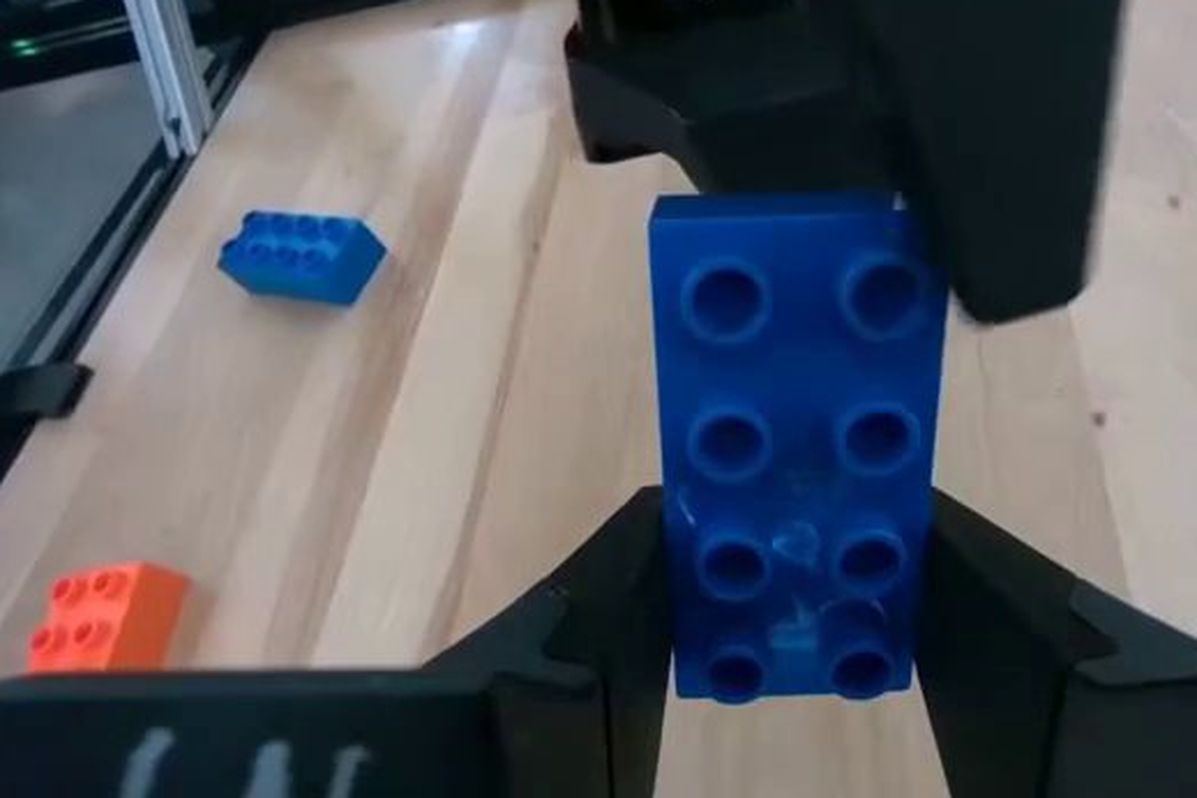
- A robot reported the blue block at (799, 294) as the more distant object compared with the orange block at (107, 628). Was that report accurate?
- No
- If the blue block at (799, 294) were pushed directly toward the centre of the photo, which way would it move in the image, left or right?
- Left
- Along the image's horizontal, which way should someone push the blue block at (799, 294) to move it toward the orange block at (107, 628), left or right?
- Left
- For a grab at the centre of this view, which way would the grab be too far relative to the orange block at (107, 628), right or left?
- Right
